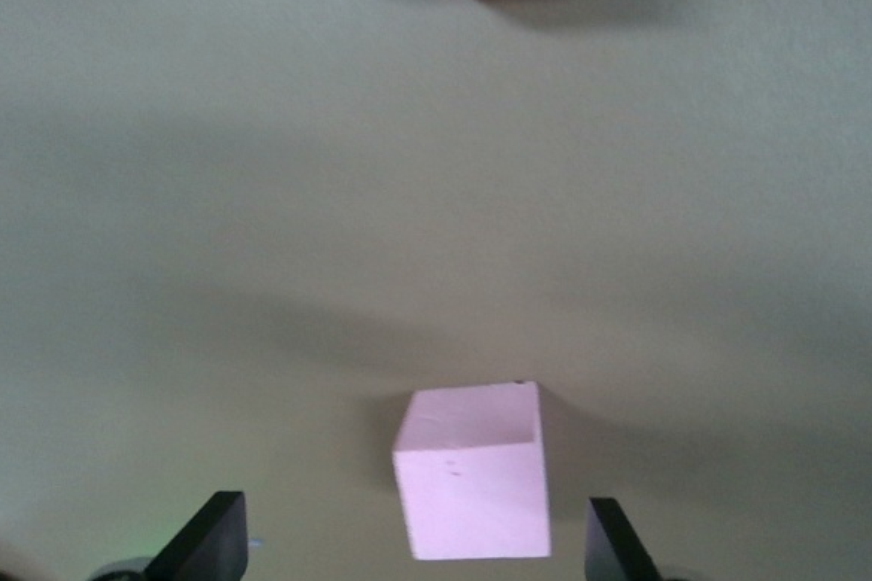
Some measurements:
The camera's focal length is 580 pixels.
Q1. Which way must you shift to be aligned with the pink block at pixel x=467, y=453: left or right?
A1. Right.

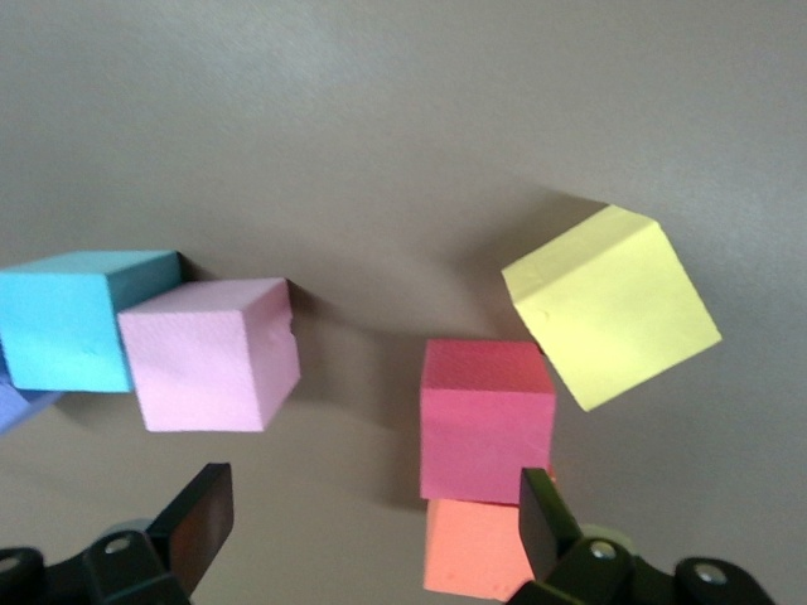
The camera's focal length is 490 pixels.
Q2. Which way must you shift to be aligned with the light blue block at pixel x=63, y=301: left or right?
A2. Left.

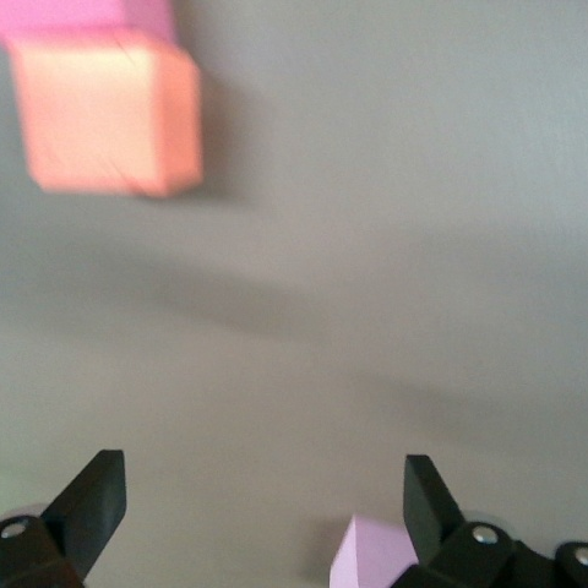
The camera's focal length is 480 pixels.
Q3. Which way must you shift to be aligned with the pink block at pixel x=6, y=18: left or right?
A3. Left.

